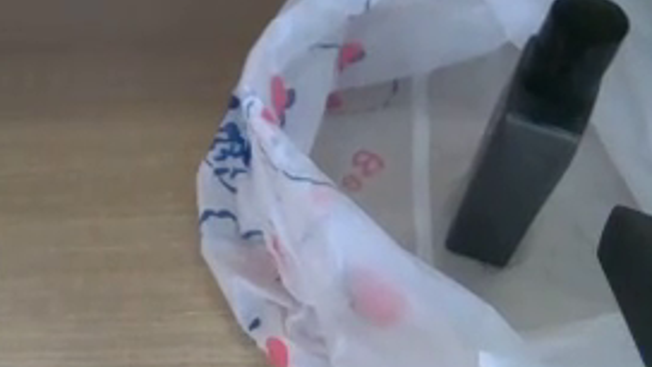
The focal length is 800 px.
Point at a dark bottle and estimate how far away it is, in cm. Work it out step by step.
Location: (540, 118)
Opposite edges: (497, 110), (575, 147)
Size in pixels = sqrt((575 - 497)^2 + (147 - 110)^2) = 86 px
Actual size ≈ 3.3 cm
Distance from the camera = focal length * actual size / size in pixels = 800 * 3.3 / 86 = 30.7 cm
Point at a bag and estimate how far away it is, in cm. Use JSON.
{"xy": [466, 363], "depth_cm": 25.5}
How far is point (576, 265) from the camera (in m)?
0.38
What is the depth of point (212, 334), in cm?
35.4
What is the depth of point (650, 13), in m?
0.37
